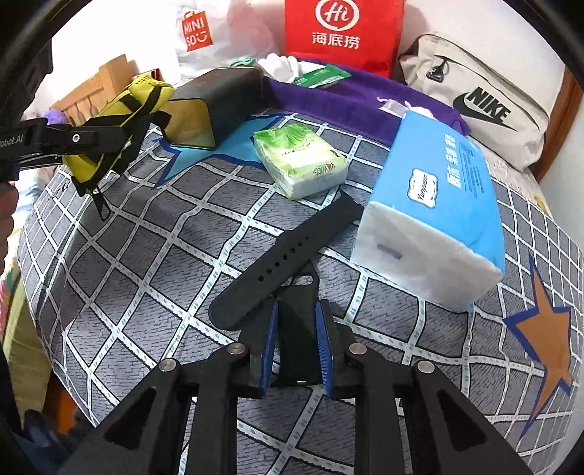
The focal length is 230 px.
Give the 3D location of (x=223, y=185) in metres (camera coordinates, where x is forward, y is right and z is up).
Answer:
(0.174, -0.061, 0.052)

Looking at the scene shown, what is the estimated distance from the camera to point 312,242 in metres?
0.142

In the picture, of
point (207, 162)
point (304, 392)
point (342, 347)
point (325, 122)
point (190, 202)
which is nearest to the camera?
point (342, 347)

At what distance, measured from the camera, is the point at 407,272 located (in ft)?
0.389

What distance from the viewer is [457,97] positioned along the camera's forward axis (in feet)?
0.822

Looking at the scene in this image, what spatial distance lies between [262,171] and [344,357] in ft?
0.531

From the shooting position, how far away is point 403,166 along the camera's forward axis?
111 mm

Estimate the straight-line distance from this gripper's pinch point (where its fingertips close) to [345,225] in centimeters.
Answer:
6.6

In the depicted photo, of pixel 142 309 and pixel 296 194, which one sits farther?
pixel 296 194

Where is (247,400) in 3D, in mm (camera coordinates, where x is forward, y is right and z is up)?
(96, -26, -79)

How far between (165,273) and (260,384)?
104 mm

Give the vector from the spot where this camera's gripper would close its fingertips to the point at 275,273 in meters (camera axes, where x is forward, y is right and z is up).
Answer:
(0.000, -0.013, 0.022)

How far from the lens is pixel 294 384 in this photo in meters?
0.101

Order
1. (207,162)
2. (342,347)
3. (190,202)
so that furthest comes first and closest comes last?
(207,162), (190,202), (342,347)

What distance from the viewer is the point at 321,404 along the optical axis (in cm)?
9.5

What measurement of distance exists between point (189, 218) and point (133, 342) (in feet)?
0.321

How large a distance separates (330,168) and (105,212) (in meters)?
0.211

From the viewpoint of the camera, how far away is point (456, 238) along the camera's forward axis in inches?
3.40

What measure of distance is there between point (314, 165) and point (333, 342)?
0.408 ft

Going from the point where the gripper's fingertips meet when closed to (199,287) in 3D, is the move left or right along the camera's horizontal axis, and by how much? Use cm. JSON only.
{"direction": "left", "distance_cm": 6.1}

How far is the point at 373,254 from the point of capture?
0.123 metres

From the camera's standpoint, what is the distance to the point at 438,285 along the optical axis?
0.372 ft

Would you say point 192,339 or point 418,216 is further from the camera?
point 192,339

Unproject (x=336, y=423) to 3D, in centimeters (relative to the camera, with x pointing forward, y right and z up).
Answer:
(8.8, 2.0, -8.9)

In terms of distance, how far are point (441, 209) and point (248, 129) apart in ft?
0.716

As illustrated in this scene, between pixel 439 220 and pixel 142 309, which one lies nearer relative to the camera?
pixel 439 220

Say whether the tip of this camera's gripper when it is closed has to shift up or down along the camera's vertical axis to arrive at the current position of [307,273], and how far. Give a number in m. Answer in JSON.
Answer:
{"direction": "up", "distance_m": 0.021}
